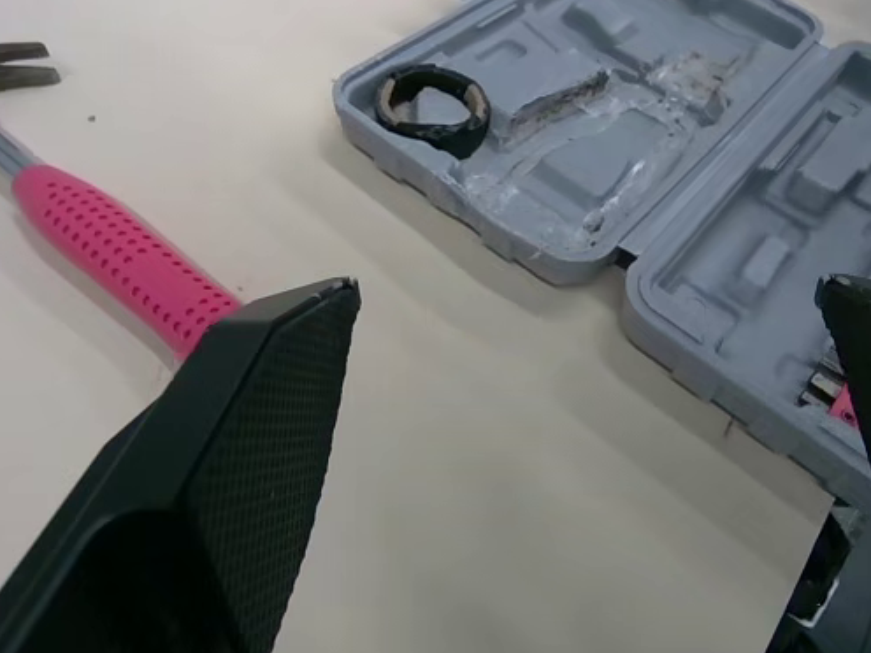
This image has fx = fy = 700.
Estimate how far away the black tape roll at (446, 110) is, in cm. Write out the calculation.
Real size ~ 4.4 cm
Endpoints: (382, 84), (487, 127)
Size in pixels = sqrt((487 - 382)**2 + (127 - 84)**2) = 113 px
Depth = focal length * real size / size in pixels = 700 * 4.4 / 113 = 27.3 cm
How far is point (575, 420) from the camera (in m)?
0.21
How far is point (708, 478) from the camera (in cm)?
19.8
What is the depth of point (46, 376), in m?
0.20
